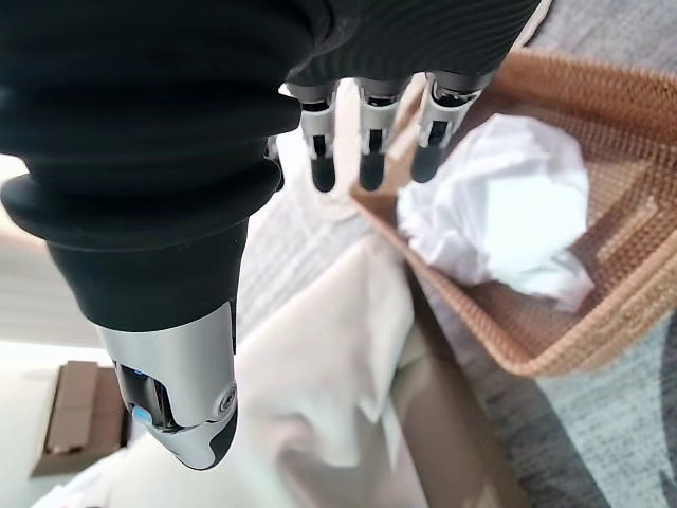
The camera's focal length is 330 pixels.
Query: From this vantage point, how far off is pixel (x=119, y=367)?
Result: 6.8 cm
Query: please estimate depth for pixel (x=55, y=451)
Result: 149.7 cm
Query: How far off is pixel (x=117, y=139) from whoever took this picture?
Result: 4.4 cm
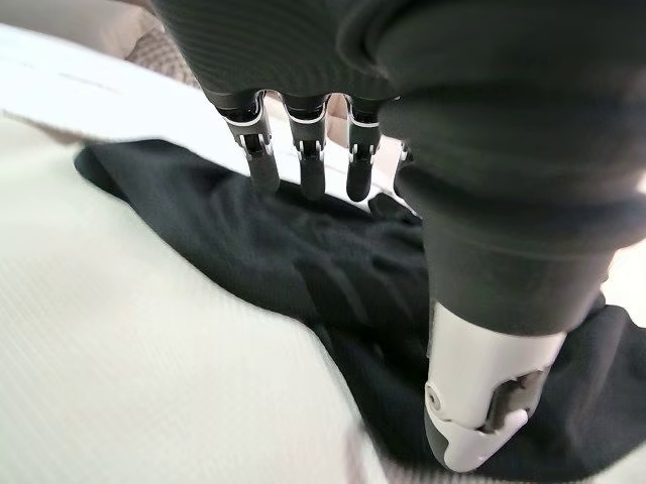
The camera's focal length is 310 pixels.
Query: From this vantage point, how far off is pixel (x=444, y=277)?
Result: 6.1 cm
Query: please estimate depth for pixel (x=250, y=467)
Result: 8.0 cm
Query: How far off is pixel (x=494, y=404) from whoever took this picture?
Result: 6.9 cm
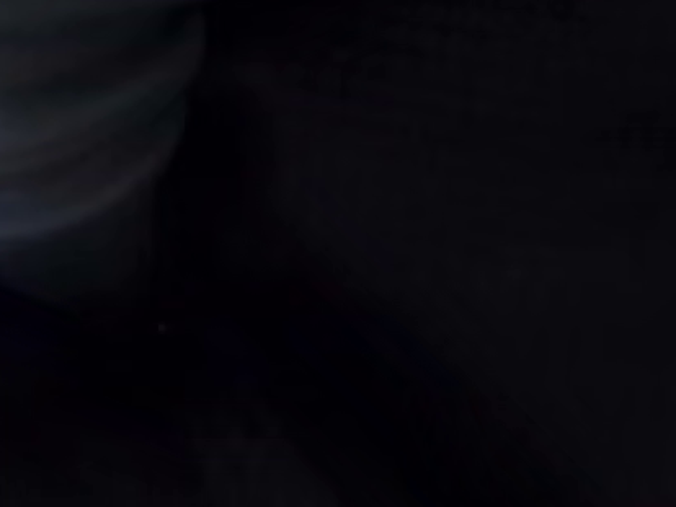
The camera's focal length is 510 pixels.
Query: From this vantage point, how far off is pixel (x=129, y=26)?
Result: 4.9 cm
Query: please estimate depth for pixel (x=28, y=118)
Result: 4.9 cm
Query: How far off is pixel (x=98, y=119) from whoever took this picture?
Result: 5.4 cm
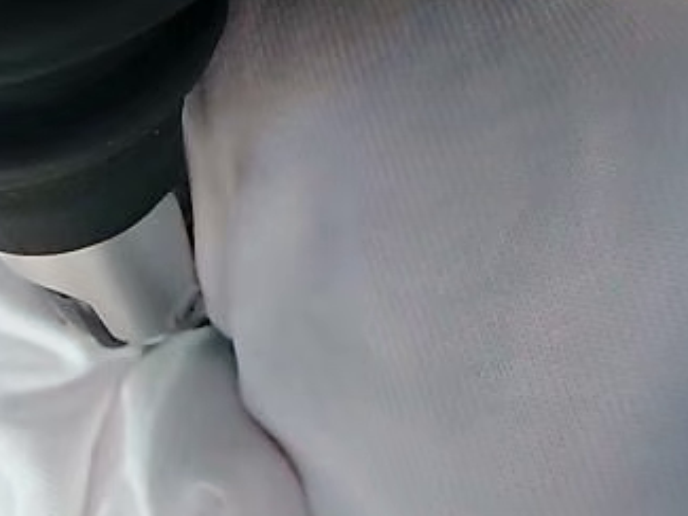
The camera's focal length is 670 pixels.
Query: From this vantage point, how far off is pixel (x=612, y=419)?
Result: 8.4 cm
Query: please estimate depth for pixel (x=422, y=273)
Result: 7.1 cm
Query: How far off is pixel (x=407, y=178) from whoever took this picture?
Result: 6.9 cm
